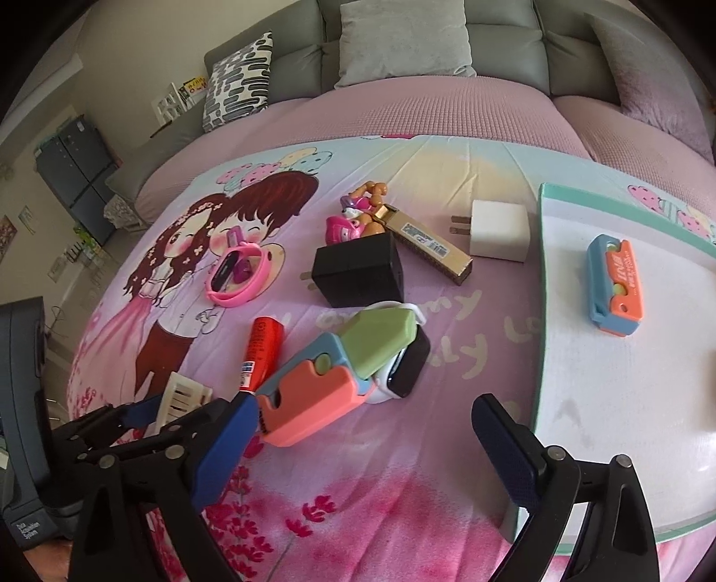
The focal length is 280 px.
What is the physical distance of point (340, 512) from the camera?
11.8cm

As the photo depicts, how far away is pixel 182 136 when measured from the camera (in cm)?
93.6

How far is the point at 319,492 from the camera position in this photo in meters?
0.127

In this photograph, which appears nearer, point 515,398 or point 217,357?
point 515,398

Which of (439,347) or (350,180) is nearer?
(439,347)

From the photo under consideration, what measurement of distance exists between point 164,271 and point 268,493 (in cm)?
30.2

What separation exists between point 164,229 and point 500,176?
1.577 feet

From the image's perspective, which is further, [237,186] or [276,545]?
[237,186]

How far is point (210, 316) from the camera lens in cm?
22.0

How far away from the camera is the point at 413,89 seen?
1.451 ft

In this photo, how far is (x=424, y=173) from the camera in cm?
24.3

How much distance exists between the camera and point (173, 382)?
0.153 m

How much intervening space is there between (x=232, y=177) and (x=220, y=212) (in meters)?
0.112

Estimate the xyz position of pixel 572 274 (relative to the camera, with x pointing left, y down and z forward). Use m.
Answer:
(-0.144, -0.029, 0.148)

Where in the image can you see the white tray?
(627,403)

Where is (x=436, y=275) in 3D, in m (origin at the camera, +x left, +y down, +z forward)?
(-0.051, -0.028, 0.182)

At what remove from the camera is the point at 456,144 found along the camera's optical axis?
10.54 inches

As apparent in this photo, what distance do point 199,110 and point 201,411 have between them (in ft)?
5.209
